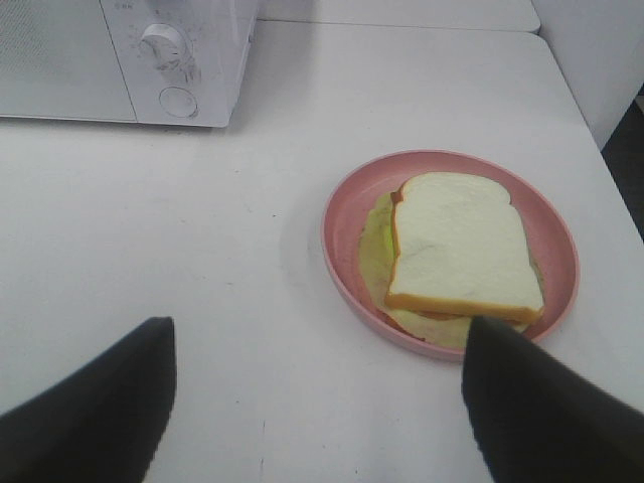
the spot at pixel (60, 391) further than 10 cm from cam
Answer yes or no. no
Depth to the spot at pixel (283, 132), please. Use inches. ~21.2 in
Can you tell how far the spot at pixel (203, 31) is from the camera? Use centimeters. ~43.5 cm
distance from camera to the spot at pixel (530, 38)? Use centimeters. ~67.7 cm
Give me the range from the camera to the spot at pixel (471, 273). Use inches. ~14.4 in
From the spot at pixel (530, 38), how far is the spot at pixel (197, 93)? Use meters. ~0.458 m
